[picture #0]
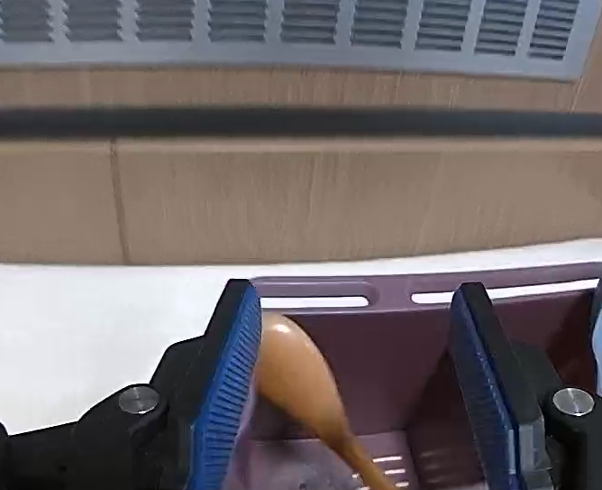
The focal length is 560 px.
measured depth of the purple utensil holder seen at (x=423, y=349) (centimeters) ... 22.6
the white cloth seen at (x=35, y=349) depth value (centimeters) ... 29.6
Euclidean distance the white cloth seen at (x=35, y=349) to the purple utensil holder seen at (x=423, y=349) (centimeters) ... 21.7
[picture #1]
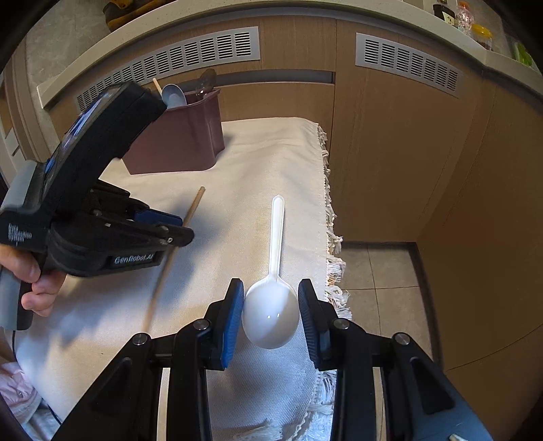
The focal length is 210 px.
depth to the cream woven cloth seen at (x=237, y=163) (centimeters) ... 29.2
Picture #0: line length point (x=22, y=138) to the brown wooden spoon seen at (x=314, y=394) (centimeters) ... 22.7
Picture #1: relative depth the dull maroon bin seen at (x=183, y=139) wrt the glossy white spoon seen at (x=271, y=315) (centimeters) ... 12.8
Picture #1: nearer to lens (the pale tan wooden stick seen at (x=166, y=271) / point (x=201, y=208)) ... pale tan wooden stick seen at (x=166, y=271)
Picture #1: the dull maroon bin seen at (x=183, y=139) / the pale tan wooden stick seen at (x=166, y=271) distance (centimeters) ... 17.8
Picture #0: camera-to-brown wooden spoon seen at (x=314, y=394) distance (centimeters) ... 19.9
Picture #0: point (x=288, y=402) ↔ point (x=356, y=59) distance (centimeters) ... 18.4
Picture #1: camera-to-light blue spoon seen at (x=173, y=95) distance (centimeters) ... 25.4
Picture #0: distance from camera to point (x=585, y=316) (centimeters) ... 23.1
